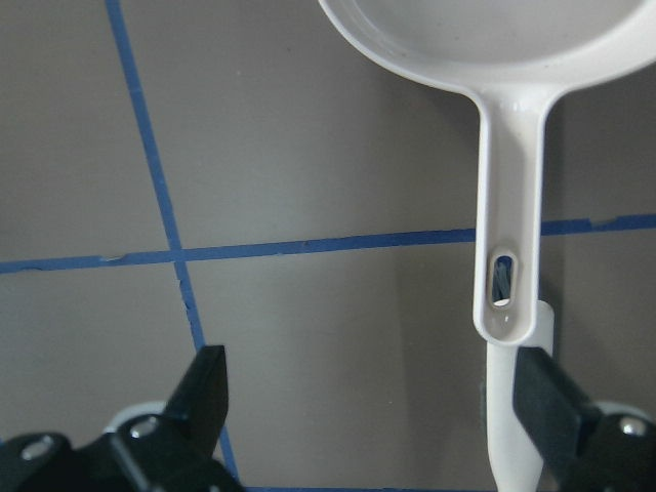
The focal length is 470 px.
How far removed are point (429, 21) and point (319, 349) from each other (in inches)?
9.41

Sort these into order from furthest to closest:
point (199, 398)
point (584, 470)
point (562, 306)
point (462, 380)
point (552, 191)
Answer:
1. point (462, 380)
2. point (562, 306)
3. point (552, 191)
4. point (199, 398)
5. point (584, 470)

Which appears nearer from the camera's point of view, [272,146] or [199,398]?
[199,398]

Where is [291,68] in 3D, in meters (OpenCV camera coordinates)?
(-0.026, -0.114, 0.306)

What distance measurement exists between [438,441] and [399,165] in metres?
0.216

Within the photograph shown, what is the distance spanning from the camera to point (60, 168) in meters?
0.351

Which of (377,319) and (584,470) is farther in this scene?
(377,319)

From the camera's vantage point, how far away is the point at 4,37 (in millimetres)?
326

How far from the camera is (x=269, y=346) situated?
1.218 feet

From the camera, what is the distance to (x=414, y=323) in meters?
0.345

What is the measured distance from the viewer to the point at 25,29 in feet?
1.057

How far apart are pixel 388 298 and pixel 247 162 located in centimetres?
13.9

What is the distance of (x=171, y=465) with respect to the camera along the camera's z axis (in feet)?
0.275

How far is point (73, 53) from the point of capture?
323mm

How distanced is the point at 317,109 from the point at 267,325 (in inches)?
6.53

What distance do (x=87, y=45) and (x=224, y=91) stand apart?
0.326 feet

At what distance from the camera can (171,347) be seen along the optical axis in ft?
1.267

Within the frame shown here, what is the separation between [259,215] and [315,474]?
0.733ft

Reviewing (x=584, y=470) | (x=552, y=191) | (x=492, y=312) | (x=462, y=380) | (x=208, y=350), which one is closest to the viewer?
(x=584, y=470)

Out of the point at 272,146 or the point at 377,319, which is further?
the point at 377,319

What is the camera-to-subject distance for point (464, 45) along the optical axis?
286mm

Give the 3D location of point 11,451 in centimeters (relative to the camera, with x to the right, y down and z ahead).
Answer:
(-6.1, 4.0, 9.0)

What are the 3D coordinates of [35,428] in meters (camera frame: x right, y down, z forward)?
(-0.275, 0.171, 0.436)
